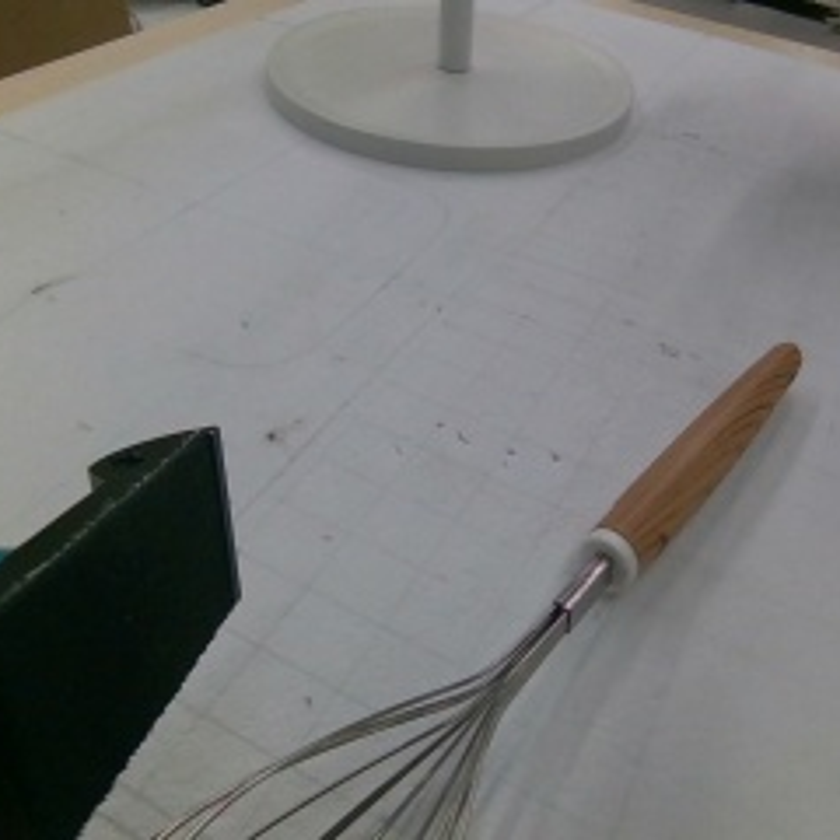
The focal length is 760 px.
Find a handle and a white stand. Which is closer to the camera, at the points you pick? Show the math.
Handle: at (687, 467), depth ≈ 22.2 cm
White stand: at (512, 103), depth ≈ 41.3 cm
Depths: 22.2 < 41.3
Closer: handle
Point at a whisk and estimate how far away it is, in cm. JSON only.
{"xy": [400, 789], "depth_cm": 16.8}
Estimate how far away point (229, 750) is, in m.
0.170
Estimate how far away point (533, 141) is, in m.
0.380
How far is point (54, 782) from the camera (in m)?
0.061
